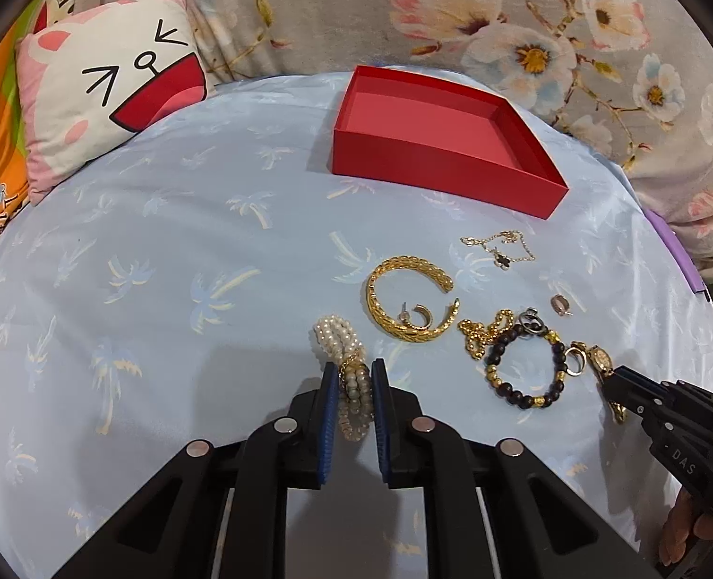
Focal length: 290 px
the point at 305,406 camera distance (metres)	0.087
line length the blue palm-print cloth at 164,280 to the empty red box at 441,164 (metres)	0.238
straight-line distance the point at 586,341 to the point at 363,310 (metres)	0.176
